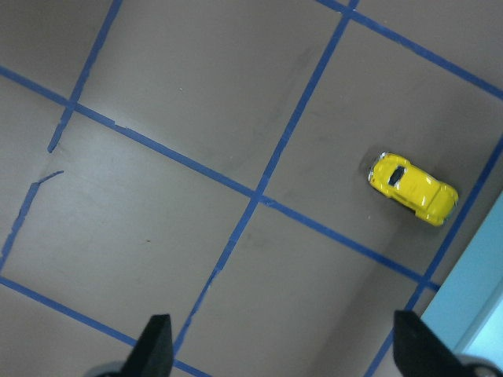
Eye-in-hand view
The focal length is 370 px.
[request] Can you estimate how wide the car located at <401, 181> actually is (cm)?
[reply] My estimate is 4.5 cm.
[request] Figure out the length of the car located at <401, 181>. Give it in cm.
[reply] 10.5 cm, roughly.
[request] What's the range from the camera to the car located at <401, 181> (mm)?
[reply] Roughly 414 mm.
